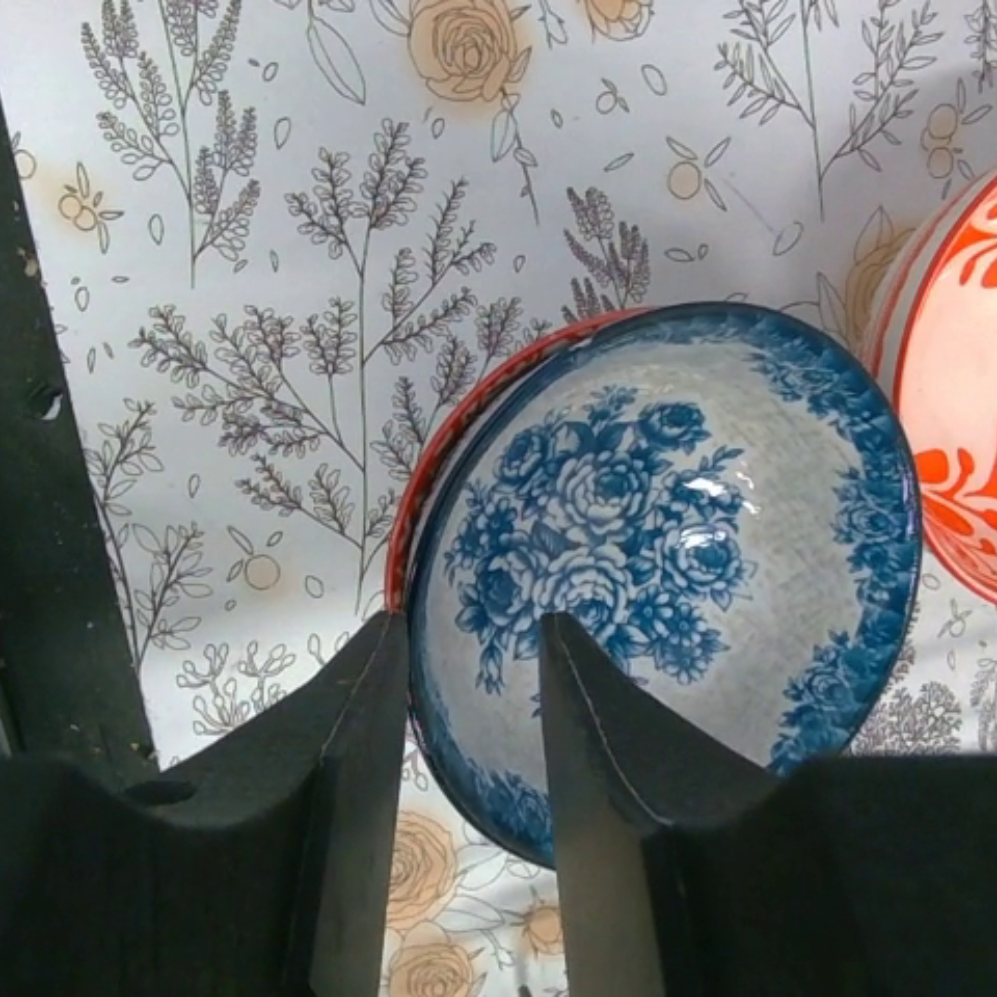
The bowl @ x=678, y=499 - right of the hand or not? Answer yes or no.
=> Yes
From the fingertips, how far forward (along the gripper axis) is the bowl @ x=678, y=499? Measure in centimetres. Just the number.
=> 5.8
